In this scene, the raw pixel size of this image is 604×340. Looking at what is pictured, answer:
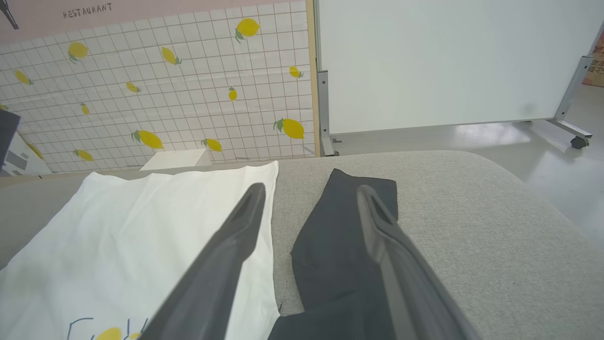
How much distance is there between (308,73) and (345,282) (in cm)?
68.3

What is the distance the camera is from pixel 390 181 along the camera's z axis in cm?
34.3

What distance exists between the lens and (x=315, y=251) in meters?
0.245

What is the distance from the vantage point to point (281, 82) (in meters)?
0.774

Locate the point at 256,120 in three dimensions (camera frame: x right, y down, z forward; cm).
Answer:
(-16.3, -17.9, 85.4)

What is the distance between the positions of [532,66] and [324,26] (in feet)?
2.779

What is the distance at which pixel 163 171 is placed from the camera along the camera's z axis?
441 mm

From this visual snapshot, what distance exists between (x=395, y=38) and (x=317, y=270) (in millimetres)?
900

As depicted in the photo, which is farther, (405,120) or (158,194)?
(405,120)

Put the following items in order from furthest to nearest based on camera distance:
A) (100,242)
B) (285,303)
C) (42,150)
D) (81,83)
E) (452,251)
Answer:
(42,150) → (81,83) → (100,242) → (452,251) → (285,303)

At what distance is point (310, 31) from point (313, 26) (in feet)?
0.050

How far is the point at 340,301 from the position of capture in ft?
0.628

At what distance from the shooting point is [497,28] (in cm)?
80.6

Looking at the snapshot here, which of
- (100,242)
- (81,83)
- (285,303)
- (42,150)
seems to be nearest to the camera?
(285,303)

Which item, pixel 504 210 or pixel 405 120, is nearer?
pixel 504 210

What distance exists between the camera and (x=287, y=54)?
2.372 feet

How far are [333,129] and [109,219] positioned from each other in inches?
34.63

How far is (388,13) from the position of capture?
0.788 metres

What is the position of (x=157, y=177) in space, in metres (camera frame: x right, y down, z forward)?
(-0.247, 0.014, 0.398)

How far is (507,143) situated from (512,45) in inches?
16.20

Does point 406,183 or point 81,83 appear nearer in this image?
point 406,183

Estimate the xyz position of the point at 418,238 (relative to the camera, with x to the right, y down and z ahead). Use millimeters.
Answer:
(135, 79, 264)

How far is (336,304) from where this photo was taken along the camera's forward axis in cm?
19.1
